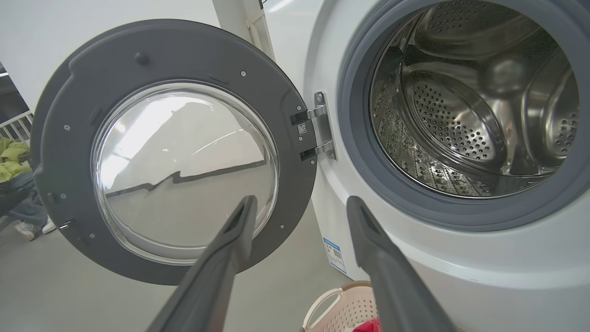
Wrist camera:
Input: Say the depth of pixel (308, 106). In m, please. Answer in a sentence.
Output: Pixel (308, 106) appears at a camera distance of 0.427 meters.
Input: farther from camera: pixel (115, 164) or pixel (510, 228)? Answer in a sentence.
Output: Of pixel (115, 164) and pixel (510, 228), the one with the larger depth is pixel (115, 164).
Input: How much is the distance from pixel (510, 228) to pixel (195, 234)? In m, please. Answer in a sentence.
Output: The real-world distance between pixel (510, 228) and pixel (195, 234) is approximately 0.456 meters.
